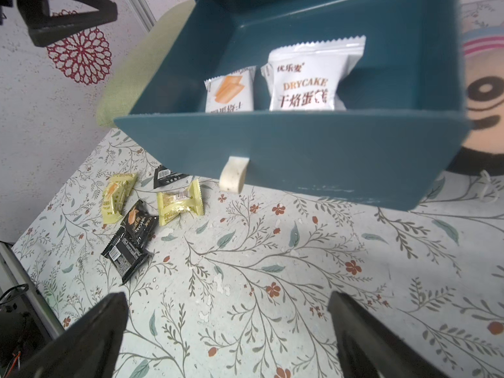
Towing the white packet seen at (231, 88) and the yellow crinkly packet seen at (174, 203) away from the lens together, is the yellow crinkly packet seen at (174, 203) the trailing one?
no
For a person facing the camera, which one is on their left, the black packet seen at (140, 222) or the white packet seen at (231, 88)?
the white packet
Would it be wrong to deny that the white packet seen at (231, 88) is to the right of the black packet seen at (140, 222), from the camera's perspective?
yes
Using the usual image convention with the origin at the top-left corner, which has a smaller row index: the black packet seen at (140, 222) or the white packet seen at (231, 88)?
the white packet
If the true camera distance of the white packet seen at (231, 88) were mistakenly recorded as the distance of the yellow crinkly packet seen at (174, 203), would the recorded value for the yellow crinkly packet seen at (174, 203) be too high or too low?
too low
